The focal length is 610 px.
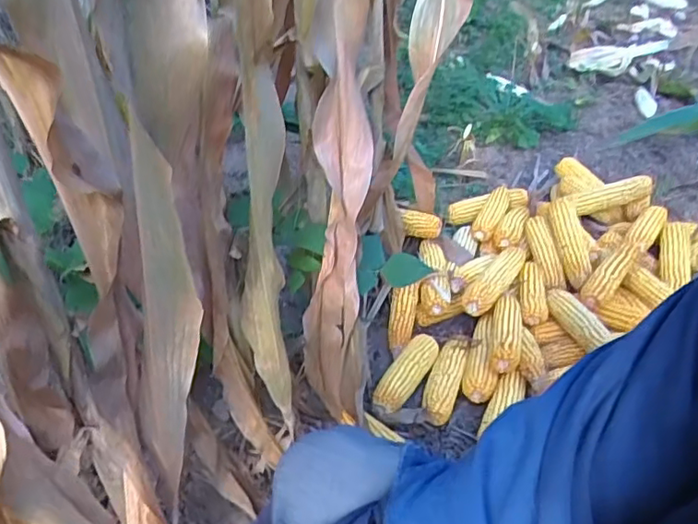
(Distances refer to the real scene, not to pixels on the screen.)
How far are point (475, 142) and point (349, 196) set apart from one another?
110.0 cm

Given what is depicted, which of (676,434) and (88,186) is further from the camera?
(88,186)

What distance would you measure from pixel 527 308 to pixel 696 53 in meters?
1.742

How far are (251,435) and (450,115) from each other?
57.31 inches

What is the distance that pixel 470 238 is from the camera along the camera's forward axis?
142.0 centimetres

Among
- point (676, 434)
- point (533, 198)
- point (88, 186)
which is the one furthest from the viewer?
point (533, 198)

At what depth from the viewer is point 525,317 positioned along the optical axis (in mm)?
1234

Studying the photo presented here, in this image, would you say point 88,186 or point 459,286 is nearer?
point 88,186

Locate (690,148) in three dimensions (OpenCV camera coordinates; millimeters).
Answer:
(1025, -343, 1892)

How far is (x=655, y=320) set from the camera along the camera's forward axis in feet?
1.095

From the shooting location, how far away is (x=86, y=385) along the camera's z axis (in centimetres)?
56.4

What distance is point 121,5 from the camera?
1.275 ft

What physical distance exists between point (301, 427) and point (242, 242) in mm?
427

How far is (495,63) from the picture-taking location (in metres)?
2.268

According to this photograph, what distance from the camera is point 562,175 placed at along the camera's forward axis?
5.093 feet

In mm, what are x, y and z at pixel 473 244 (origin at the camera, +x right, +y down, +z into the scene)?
(286, -41, 1421)

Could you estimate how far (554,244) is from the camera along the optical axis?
52.12 inches

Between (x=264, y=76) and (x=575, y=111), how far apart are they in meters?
1.736

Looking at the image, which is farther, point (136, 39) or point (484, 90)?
point (484, 90)

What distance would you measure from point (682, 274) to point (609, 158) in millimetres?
584

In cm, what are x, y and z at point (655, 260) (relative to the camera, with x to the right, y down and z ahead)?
(67.5, -0.3, 138.4)

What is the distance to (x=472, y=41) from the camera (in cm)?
247.8

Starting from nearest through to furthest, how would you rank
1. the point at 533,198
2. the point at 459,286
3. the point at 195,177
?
the point at 195,177 < the point at 459,286 < the point at 533,198
